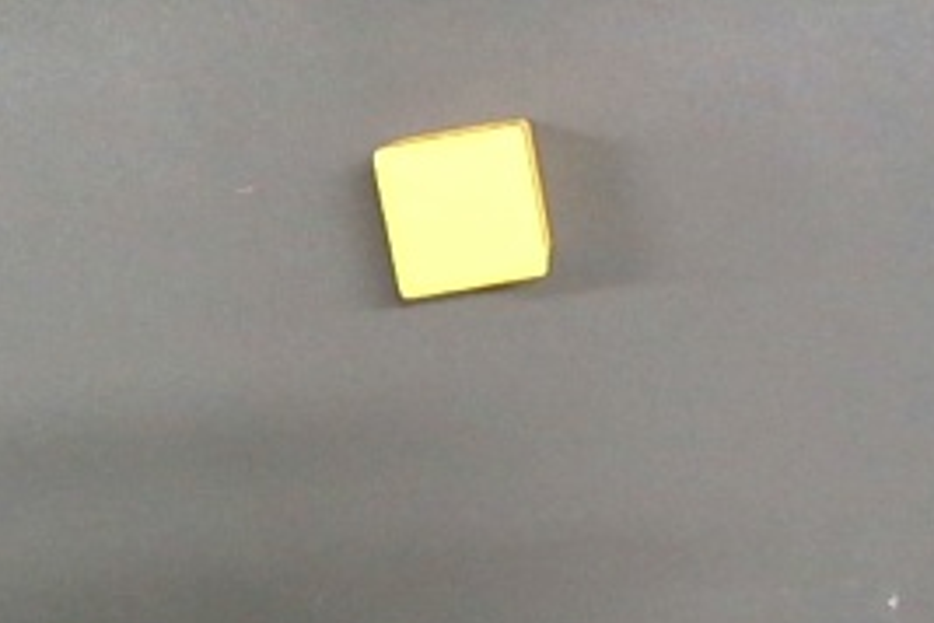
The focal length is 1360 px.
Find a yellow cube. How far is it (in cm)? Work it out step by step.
Location: (467, 208)
Edge pixels: (449, 130), (478, 288)
Size in pixels = sqrt((478 - 449)**2 + (288 - 130)**2) = 161 px
Actual size ~ 5.2 cm
Distance from the camera = focal length * actual size / size in pixels = 1360 * 5.2 / 161 = 43.9 cm
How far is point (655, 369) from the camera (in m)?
0.499
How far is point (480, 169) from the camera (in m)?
0.439
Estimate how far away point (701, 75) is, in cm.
47.8
